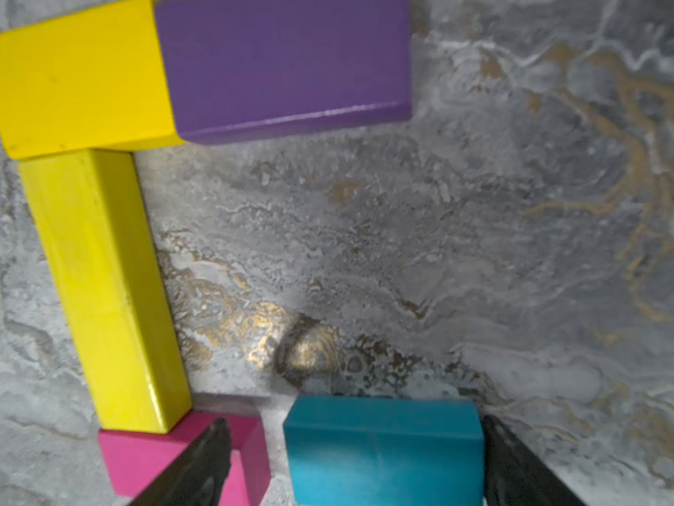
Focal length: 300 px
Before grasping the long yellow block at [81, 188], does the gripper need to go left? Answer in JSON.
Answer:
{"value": true}
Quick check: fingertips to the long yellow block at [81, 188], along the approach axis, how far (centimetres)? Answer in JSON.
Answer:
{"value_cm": 2.7}
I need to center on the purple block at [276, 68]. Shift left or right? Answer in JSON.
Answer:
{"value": "left"}
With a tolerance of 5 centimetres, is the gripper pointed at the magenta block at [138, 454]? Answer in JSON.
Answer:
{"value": false}
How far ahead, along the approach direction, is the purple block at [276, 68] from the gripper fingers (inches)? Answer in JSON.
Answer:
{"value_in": 0.7}
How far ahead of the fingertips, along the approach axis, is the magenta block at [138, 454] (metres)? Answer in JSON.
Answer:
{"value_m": 0.007}
